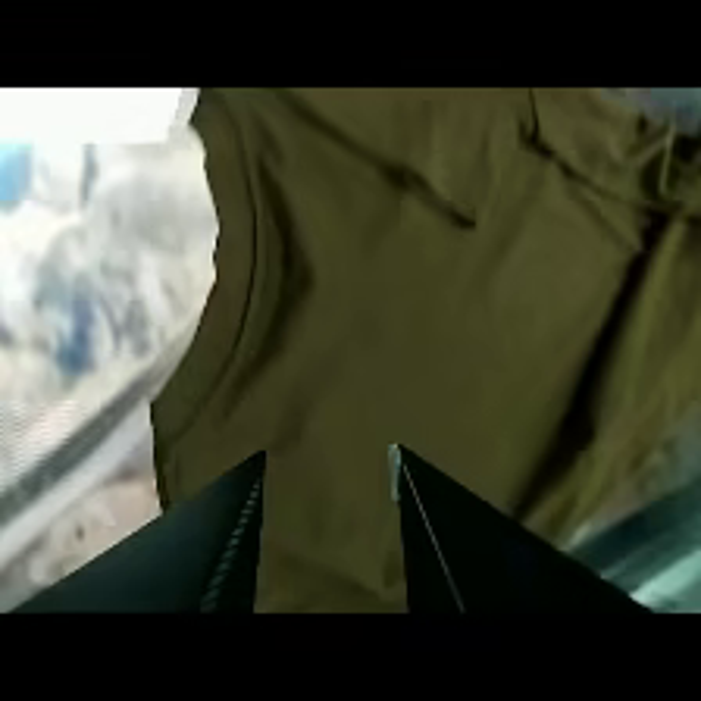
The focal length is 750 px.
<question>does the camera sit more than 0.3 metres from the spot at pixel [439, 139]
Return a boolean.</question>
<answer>True</answer>
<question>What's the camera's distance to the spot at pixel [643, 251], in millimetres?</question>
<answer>548</answer>
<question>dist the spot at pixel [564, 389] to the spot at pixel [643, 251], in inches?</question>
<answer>5.0</answer>
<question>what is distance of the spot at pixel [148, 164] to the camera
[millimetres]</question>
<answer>312</answer>
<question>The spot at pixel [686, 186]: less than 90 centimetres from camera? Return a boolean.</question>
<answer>True</answer>
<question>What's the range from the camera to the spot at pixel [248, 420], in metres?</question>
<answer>0.362</answer>
